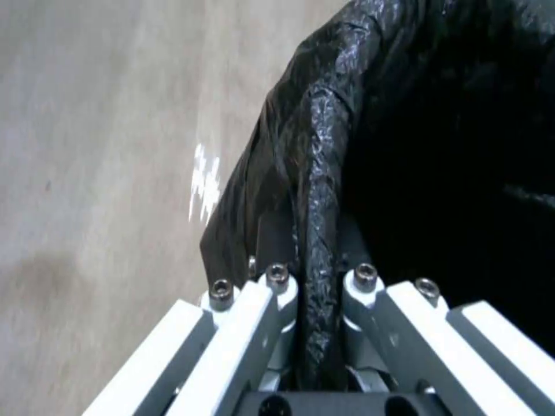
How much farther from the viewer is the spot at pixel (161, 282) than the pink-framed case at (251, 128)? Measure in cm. I don't see the pink-framed case anywhere in the frame.
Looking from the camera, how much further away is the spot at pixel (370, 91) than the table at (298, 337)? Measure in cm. I can't find the table in this picture.
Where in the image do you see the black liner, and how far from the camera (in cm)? (321, 191), 9.7 cm
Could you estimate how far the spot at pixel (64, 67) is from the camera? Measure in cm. 49.0 cm
